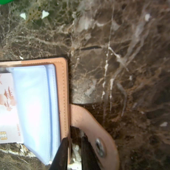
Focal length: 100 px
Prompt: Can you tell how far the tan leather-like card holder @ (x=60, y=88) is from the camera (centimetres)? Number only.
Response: 8.6

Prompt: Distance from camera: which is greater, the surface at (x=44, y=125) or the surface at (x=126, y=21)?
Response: surface at (x=44, y=125)

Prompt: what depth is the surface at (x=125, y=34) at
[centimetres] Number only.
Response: 7.3

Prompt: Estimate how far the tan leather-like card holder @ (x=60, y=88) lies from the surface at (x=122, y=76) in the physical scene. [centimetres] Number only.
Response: 5.2

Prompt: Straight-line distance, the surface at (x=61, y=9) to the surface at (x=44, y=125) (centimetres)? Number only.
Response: 10.3

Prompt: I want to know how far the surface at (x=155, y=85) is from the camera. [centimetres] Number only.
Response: 7.2

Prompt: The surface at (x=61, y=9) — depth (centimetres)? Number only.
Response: 8.3

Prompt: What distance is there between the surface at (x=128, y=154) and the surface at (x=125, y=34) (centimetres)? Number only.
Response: 9.0

